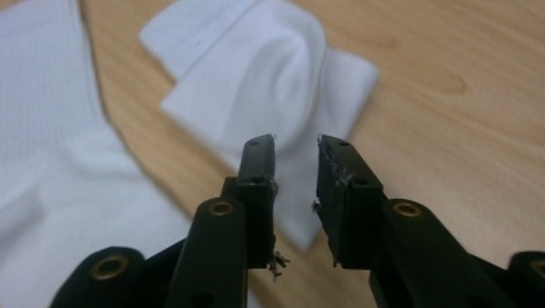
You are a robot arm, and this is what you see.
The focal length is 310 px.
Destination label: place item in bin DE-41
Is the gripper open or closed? Partly open
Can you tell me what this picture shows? A black two-fingered gripper is above a light wood-grain surface with white socks lying on it, one of them folded over.
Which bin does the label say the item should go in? DE-41
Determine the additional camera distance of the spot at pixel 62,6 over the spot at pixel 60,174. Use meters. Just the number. 0.030
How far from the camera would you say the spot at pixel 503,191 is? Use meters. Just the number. 0.143
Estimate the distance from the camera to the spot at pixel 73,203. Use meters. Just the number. 0.140
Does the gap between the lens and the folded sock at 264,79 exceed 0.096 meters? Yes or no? Yes
